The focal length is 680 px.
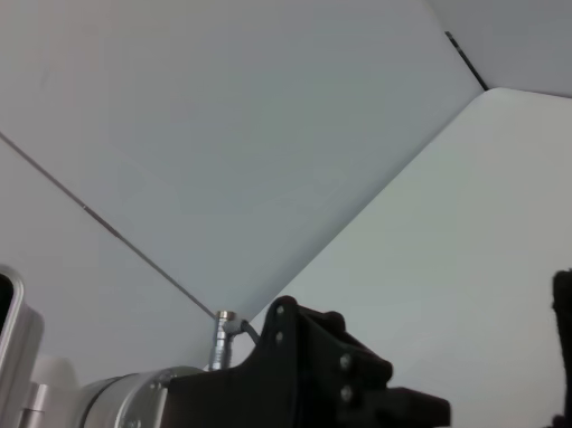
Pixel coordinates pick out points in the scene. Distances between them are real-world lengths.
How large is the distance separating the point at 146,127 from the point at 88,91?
0.06m

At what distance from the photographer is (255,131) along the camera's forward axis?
73.2cm

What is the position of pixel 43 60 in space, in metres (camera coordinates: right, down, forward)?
(-0.225, -0.143, 0.644)

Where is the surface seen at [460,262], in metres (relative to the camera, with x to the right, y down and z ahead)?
(0.151, 0.042, 0.583)

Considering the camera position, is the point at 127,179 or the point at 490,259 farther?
the point at 127,179

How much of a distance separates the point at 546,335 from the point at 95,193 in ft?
1.48

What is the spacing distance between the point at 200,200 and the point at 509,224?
0.33 m

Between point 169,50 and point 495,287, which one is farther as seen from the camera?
point 169,50

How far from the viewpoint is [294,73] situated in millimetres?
727

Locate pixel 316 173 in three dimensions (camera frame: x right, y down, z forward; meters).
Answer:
(0.034, -0.046, 0.767)

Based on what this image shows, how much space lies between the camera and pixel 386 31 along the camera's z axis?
751 mm

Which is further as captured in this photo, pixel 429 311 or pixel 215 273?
pixel 215 273

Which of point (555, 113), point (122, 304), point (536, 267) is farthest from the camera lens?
point (122, 304)

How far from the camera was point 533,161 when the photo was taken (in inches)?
24.08

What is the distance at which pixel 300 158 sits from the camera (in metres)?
0.76

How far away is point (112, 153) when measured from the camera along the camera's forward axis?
69.1cm

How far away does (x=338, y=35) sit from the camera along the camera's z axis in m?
0.73

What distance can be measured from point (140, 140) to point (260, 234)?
169 mm

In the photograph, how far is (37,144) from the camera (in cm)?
66.6

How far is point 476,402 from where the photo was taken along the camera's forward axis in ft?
1.54

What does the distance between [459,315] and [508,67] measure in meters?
0.31

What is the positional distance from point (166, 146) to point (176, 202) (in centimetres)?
6.2

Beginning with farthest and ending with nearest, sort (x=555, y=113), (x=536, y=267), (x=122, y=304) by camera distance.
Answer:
(x=122, y=304) → (x=555, y=113) → (x=536, y=267)
